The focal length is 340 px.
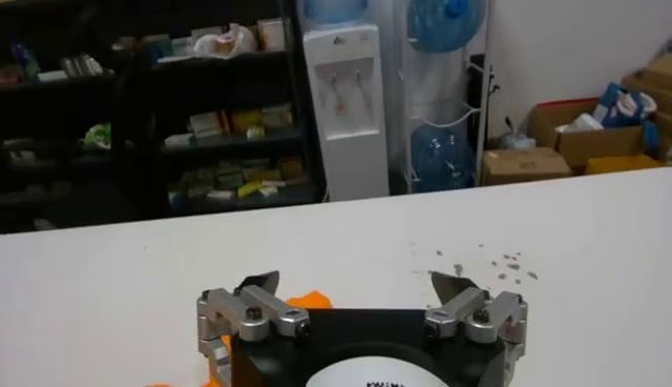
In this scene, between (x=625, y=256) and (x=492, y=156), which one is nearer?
(x=625, y=256)

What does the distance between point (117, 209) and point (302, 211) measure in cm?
99.2

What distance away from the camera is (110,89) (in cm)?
174.8

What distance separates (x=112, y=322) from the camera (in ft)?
1.175

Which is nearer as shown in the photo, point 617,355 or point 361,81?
point 617,355

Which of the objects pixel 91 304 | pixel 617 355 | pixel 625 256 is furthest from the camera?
pixel 91 304

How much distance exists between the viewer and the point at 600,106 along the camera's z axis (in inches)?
65.56

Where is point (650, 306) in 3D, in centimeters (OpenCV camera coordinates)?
(26.6, 9.5, 29.2)

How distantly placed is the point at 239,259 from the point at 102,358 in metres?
0.160

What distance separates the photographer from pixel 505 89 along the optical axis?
181.1 centimetres

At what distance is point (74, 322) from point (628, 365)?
1.683ft

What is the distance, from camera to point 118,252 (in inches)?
18.19

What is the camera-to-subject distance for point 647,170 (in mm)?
452

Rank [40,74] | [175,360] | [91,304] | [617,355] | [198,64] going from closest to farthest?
[617,355] < [175,360] < [91,304] < [198,64] < [40,74]

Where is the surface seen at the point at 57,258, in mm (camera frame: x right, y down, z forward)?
(-390, 87, 469)

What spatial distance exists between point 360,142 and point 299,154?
0.525 m

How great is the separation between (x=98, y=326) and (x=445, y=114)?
5.856ft

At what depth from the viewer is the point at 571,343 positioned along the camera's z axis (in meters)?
0.274

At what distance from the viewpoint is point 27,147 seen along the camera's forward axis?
4.517ft

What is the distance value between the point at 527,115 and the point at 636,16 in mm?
609

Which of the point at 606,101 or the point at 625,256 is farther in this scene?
the point at 606,101

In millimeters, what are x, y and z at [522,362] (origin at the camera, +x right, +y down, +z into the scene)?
(143, 131, 267)

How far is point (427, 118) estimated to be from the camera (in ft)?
6.038
